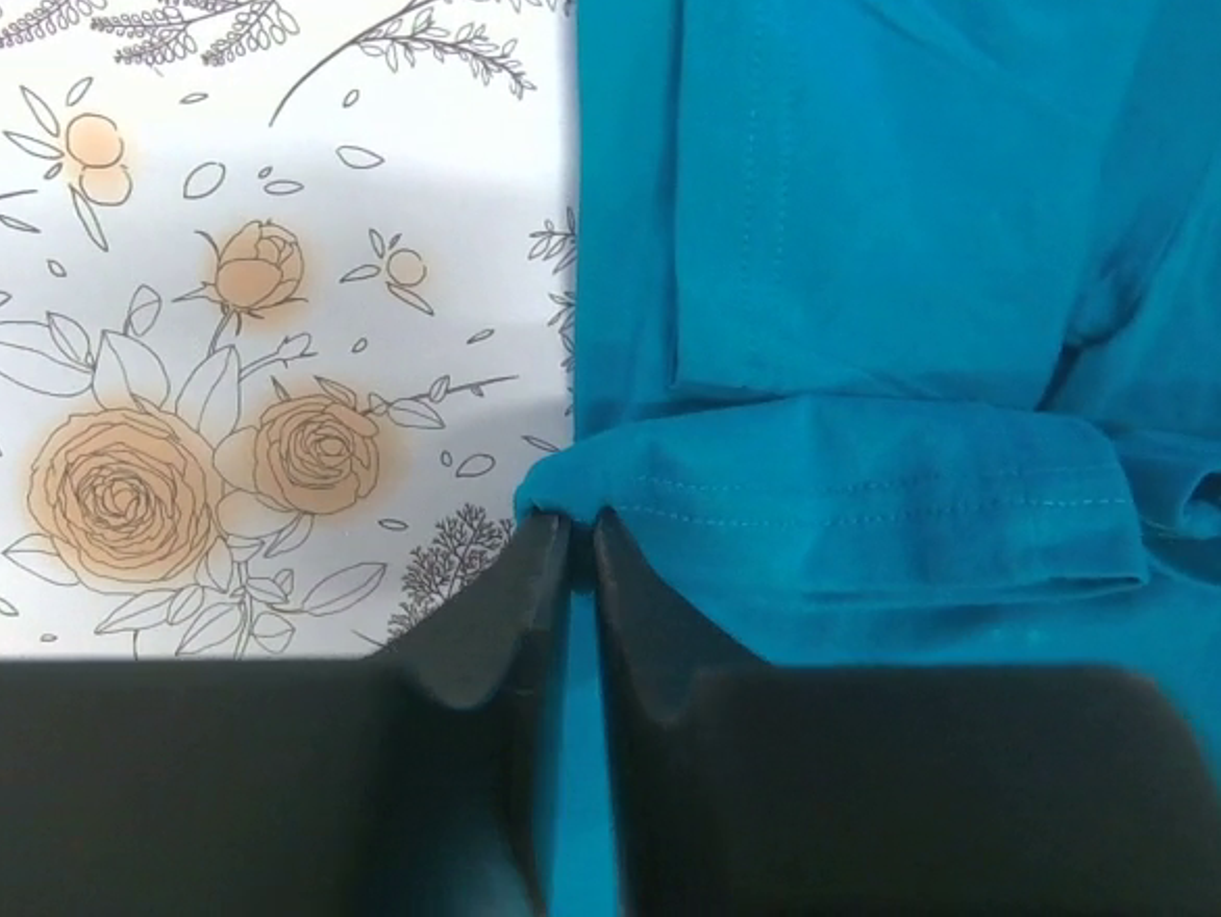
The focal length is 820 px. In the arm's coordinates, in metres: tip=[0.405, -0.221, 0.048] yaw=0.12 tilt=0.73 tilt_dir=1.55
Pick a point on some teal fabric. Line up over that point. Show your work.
Teal fabric: pixel (922, 282)
Spot straight below the gripper: (573, 518)
Error right in the image ≈ 0.071 m
Error up in the image ≈ 0.045 m
Image right, in the arm's axes = (cos(yaw), sin(yaw)) = (cos(0.12), sin(0.12)) = (0.993, 0.120)
Image up, in the arm's axes = (-sin(yaw), cos(yaw)) = (-0.120, 0.993)
Move = error right × image right + error up × image up = 0.071 × (0.993, 0.120) + 0.045 × (-0.120, 0.993) = (0.065, 0.053) m
Goal = tip + move = (0.405, -0.221) + (0.065, 0.053) = (0.470, -0.168) m
Distance to move = √(0.065² + 0.053²) = 0.084 m
Lined up before the move (within 0.02 m)? 0.084 ≥ 0.02, so no
